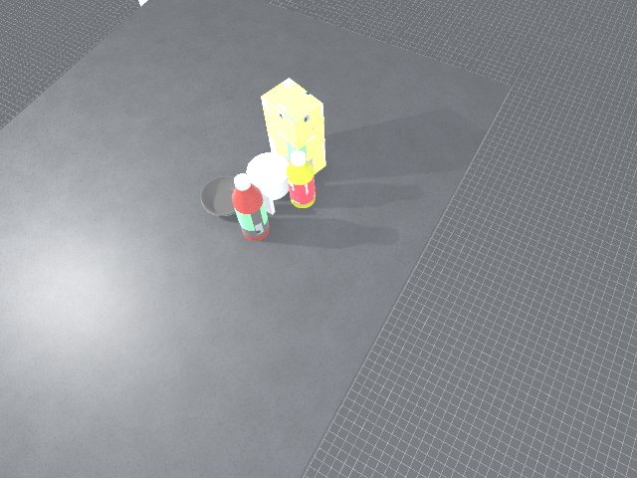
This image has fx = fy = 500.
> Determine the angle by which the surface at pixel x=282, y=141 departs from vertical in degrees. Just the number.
0
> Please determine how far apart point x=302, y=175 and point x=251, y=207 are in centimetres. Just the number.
12.8
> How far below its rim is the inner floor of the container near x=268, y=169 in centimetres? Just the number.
5.3
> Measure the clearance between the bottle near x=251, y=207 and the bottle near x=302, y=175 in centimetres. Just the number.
7.0
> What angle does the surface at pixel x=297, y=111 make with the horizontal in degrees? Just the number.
0
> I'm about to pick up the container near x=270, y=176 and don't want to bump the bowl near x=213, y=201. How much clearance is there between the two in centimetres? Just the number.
1.1
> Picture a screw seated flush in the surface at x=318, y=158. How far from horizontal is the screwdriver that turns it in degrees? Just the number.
0
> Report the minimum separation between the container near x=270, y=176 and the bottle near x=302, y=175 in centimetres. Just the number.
0.7
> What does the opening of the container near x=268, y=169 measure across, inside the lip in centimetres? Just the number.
8.8
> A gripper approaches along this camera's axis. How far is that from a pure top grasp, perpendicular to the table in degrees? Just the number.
30
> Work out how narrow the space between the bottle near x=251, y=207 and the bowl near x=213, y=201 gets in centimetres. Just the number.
2.0
